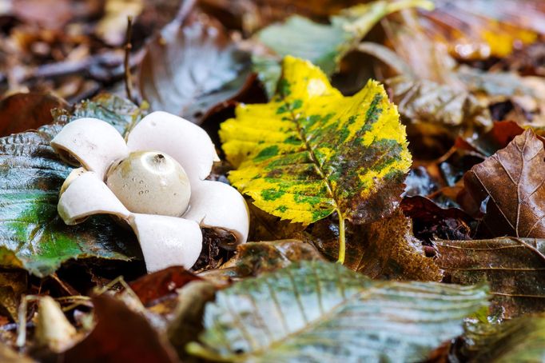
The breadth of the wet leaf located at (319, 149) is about fifty millimetres.
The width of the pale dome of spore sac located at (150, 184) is twenty millimetres.
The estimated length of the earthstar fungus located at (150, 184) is fifty-one millimetres.
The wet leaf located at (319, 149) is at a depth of two hundred twenty-three millimetres.
